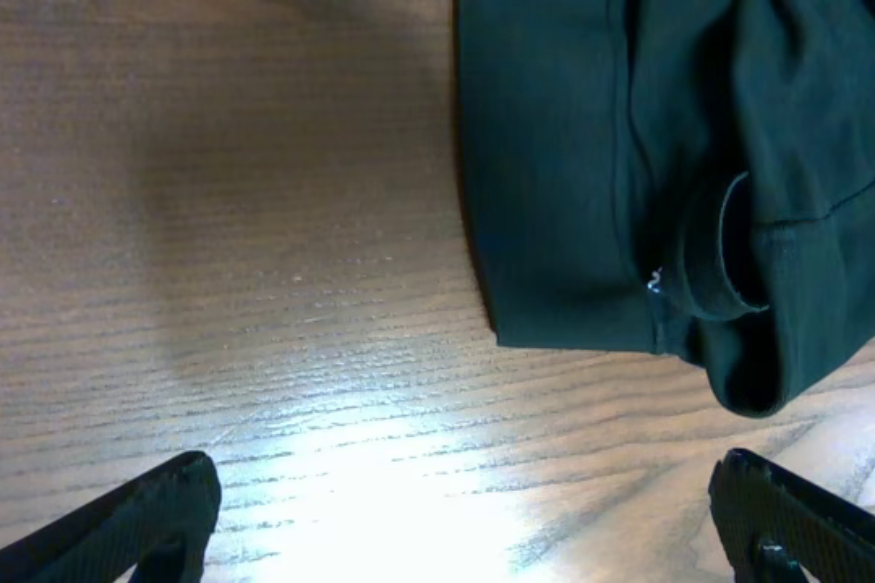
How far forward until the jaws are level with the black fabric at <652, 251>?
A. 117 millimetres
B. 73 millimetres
A.
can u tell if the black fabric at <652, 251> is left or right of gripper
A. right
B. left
A.
